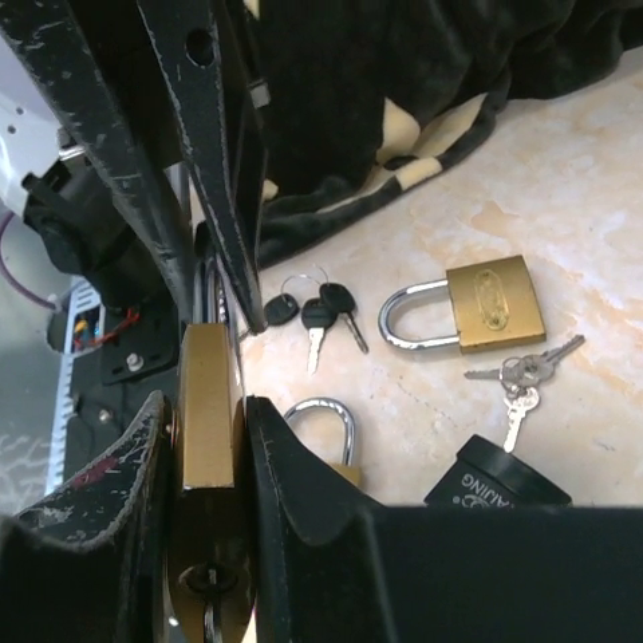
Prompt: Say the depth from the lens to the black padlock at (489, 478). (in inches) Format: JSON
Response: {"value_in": 11.7}

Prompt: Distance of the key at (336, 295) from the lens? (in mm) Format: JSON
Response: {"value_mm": 434}

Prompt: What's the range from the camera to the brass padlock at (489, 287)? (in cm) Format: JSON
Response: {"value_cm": 37.9}

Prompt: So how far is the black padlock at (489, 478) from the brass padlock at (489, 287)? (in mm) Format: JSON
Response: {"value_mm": 137}

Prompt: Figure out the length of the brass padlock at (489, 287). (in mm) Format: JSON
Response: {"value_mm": 99}

